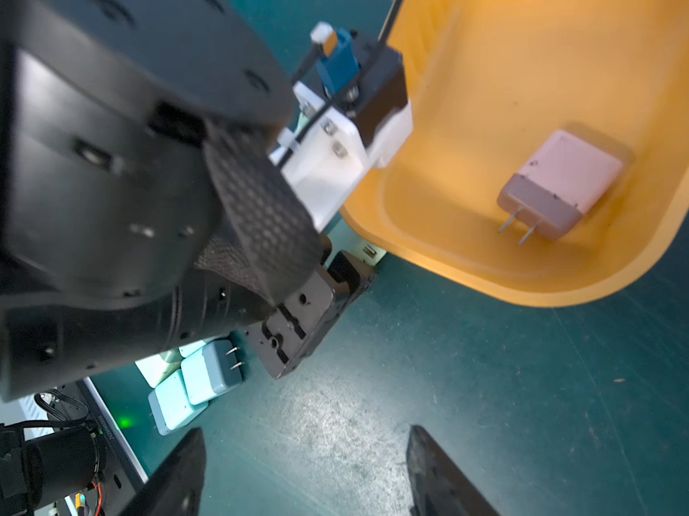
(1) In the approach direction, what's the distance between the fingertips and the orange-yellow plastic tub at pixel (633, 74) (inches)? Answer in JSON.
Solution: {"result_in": 6.4}
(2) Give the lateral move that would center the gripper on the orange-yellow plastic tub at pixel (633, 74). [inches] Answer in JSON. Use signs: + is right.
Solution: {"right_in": 7.8}
